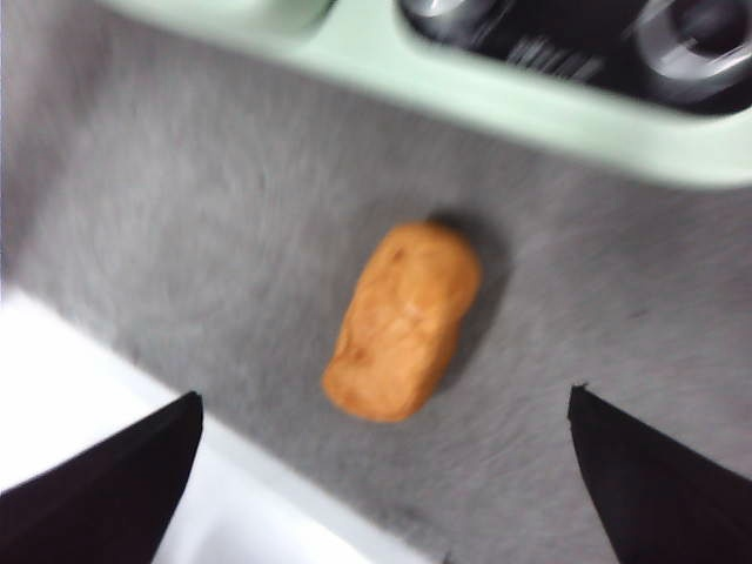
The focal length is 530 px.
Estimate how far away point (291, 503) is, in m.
0.291
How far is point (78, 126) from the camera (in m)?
0.354
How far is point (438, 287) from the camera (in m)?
0.210
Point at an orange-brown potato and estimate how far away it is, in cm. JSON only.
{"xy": [418, 282], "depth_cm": 21.1}
